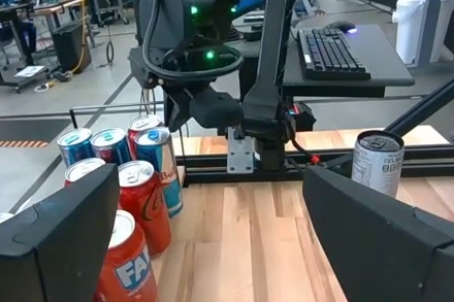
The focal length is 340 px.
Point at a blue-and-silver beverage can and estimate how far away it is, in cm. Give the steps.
Position in the image: (73, 143)
Edges: (61, 152), (88, 141)
Apparent size = √((88 - 61)² + (152 - 141)²) = 29 px
Physical size ≈ 4.3 cm
Distance from the camera = focal length × physical size / apparent size = 340 × 4.3 / 29 = 50.4 cm
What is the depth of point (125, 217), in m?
0.348
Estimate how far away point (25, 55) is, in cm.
437.9
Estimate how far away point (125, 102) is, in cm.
332.8
